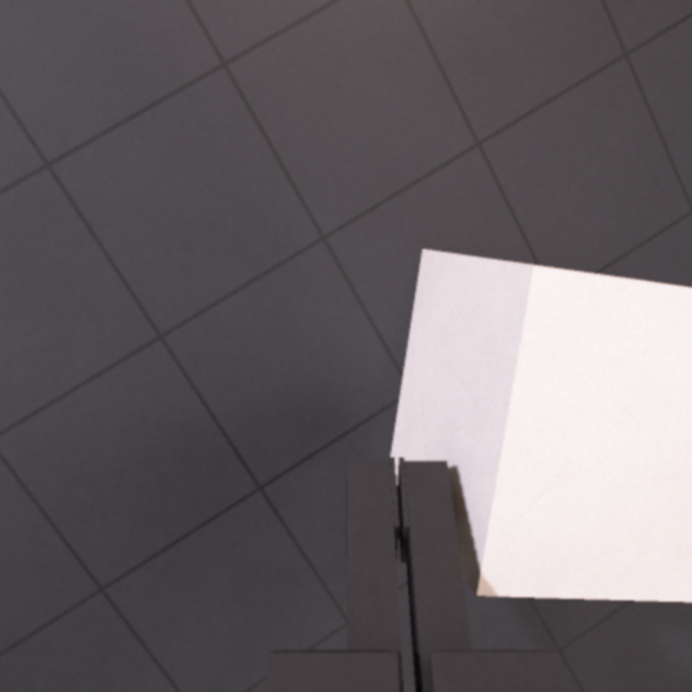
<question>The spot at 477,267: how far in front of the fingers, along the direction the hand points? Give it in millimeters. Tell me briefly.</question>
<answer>24 mm ahead.</answer>
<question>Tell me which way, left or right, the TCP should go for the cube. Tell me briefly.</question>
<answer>Pretty sure it's right.</answer>
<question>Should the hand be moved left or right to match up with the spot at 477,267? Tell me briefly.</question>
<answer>My answer: right.</answer>
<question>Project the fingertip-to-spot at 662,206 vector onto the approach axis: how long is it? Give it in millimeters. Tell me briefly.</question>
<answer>Looks like 69 mm.</answer>
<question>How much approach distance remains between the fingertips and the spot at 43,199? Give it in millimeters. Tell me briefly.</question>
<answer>Roughly 43 mm.</answer>
